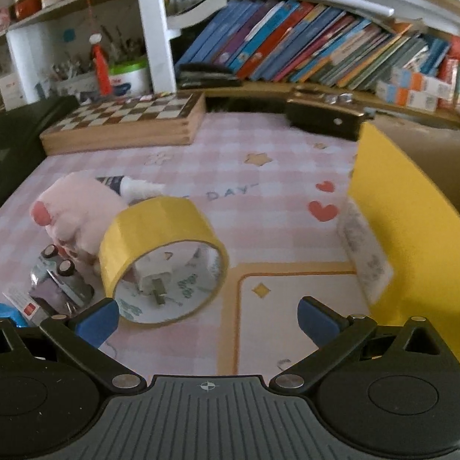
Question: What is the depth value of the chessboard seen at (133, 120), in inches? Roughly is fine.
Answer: Roughly 16 in from the viewpoint.

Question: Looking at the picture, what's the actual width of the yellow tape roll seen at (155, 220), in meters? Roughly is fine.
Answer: About 0.08 m across.

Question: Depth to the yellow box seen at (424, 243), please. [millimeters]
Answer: Roughly 129 mm from the viewpoint.

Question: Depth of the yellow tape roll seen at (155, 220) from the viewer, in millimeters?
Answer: It's 166 mm away.

